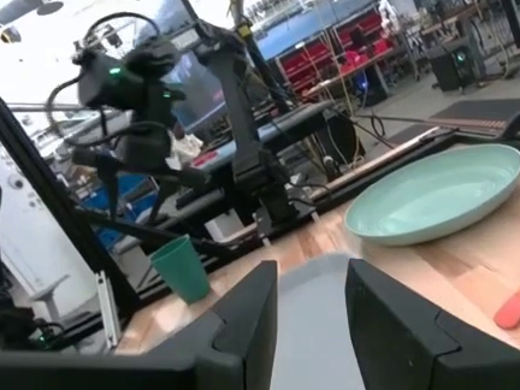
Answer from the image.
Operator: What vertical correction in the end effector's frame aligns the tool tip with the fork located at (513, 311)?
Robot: 13.8 cm down.
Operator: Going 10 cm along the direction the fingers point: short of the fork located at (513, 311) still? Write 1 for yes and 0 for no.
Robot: 1
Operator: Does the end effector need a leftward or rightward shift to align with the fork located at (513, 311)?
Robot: Right.
